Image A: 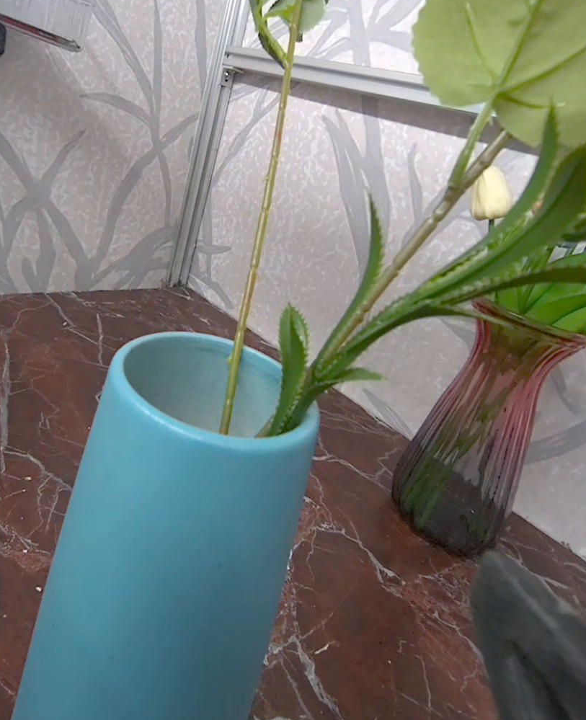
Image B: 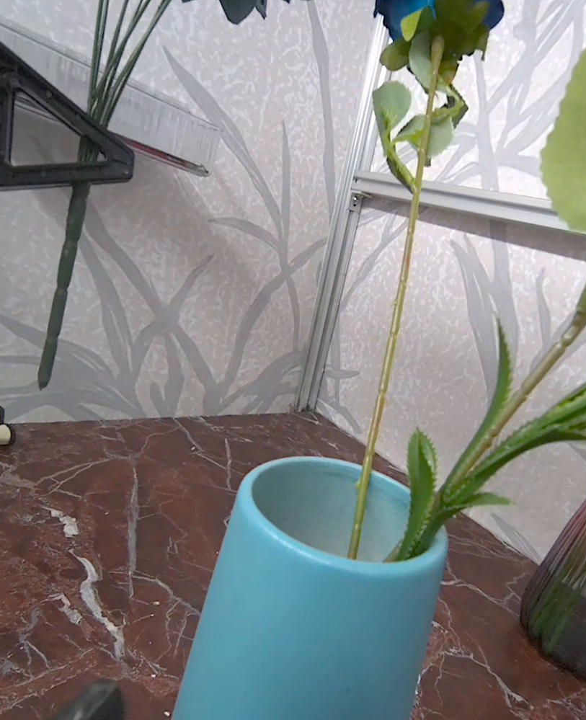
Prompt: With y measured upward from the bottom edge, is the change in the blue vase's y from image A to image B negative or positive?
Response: negative

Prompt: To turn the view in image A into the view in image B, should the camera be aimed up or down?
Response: up

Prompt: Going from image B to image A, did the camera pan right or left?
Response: right

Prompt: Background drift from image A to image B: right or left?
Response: right

